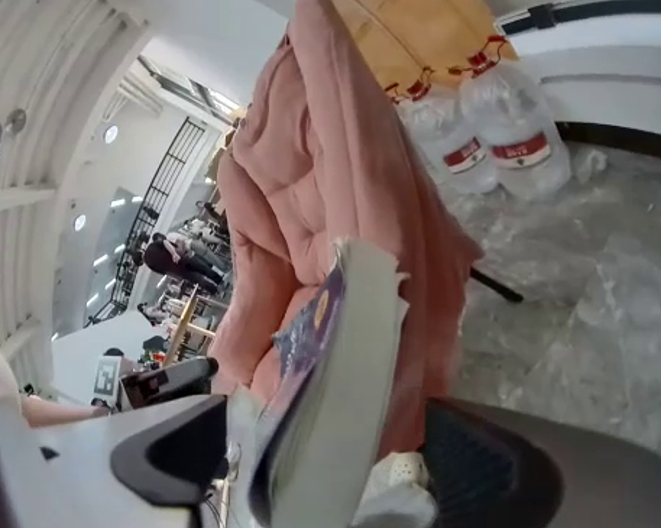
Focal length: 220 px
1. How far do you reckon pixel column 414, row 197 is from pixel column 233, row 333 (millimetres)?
528 millimeters
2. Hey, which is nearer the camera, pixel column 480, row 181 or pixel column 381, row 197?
pixel column 381, row 197
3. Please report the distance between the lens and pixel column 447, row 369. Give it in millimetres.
301 millimeters
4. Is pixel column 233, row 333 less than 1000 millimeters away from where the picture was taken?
yes
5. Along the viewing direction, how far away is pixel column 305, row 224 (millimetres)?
526 millimeters
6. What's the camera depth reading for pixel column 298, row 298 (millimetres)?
581 millimeters
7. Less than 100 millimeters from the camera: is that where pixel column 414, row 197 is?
no
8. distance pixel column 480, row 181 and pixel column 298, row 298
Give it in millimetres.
786 millimeters
